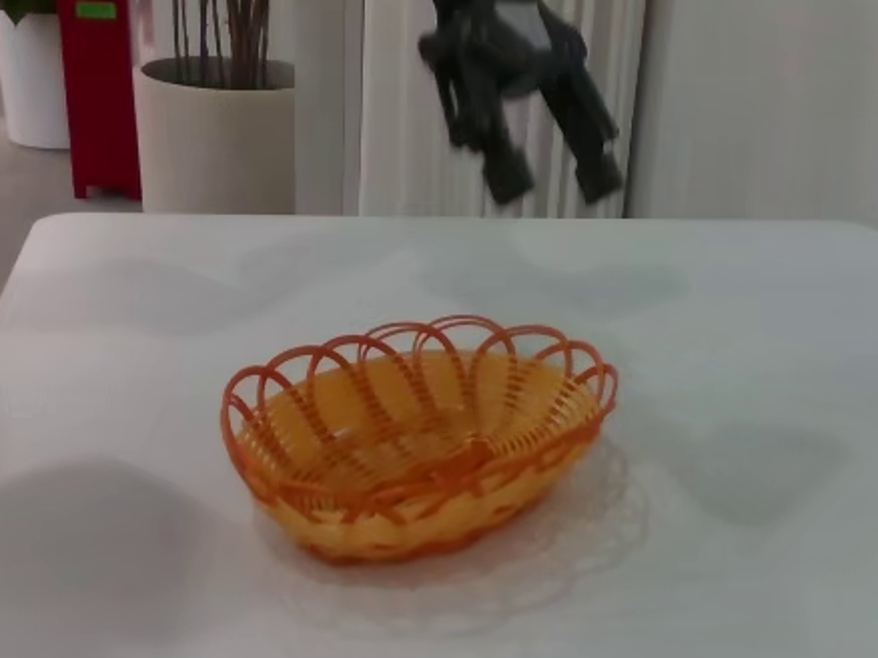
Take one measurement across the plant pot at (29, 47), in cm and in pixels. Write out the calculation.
True span ≈ 36.1 cm
Edges: (24, 20), (37, 147)
Span in pixels = √((37 - 24)² + (147 - 20)²) = 128 px
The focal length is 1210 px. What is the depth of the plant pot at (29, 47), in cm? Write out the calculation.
Depth = focal length × true span / span in pixels = 1210 × 36.1 / 128 = 341.3 cm
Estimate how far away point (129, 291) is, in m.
0.68
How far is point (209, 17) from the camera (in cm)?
296.4
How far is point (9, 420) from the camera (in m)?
0.53
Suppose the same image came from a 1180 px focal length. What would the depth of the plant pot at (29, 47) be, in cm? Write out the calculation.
Depth = focal length × true span / span in pixels = 1180 × 36.1 / 128 = 332.8 cm
